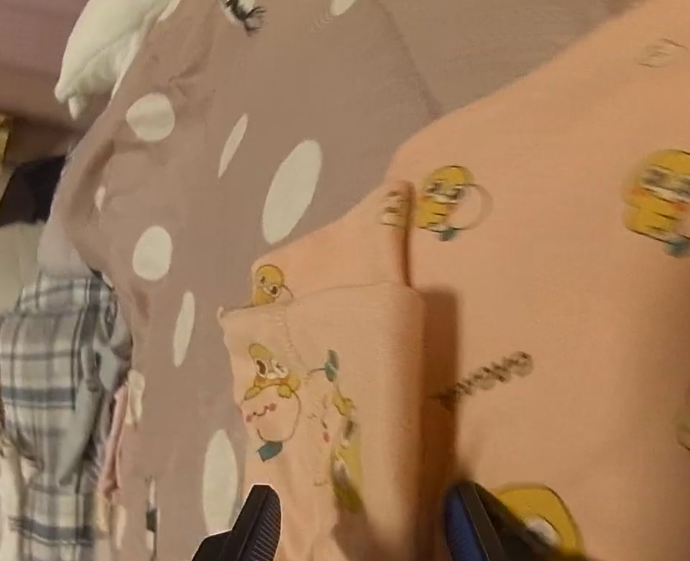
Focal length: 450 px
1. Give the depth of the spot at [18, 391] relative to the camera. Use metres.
0.790 m.
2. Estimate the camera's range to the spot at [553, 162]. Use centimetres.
10.6 cm.
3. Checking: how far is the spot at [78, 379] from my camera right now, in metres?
0.799 m.
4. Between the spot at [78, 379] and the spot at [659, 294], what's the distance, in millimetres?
965 mm.
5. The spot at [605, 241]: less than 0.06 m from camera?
No.
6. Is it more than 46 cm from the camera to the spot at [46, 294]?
Yes.
